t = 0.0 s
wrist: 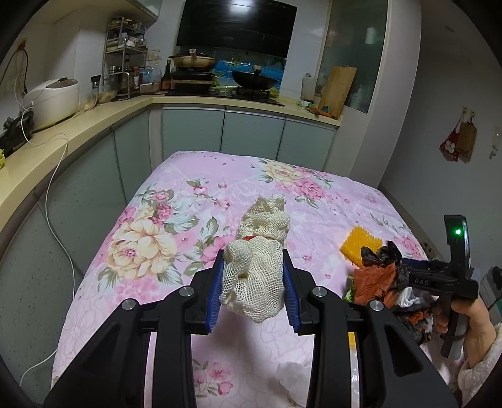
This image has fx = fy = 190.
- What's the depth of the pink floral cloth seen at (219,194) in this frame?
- Around 0.361 m.
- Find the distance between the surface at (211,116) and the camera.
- Around 0.994 m.
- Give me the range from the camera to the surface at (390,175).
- Around 2.048 m.
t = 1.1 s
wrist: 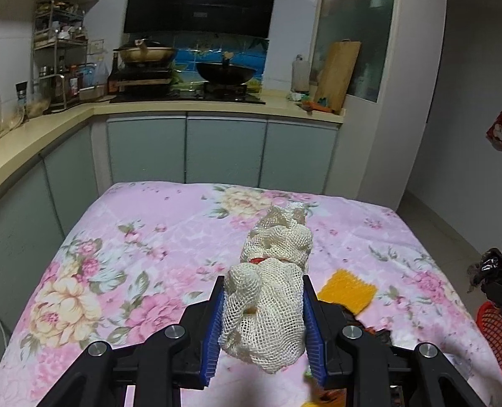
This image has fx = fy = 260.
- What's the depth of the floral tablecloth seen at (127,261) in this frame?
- Around 0.322 m.
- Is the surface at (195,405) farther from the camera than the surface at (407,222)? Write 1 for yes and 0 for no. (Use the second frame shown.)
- 0
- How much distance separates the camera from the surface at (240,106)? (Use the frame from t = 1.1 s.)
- Around 1.086 m.
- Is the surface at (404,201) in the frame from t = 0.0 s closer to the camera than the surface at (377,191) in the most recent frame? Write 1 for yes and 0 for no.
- 0
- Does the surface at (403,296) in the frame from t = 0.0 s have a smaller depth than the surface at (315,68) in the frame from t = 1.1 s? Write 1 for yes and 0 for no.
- 1
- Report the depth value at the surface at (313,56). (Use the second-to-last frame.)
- Around 1.233 m.
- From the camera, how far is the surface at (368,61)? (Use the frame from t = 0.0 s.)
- Around 0.741 m.
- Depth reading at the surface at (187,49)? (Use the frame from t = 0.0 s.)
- Around 1.057 m.
